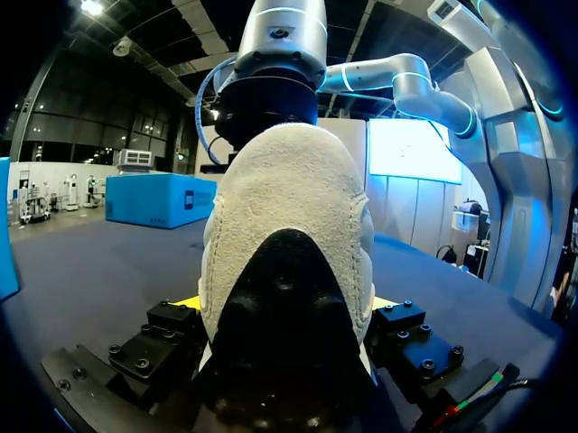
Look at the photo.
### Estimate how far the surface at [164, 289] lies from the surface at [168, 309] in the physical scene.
13.0 cm

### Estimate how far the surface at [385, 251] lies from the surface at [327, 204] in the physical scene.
39.6 cm

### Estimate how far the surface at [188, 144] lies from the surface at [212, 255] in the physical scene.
710.4 cm

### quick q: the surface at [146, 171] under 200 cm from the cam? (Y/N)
N

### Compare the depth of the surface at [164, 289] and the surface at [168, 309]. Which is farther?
the surface at [164, 289]

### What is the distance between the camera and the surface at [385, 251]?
39.3 cm

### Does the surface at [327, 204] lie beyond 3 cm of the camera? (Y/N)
Y

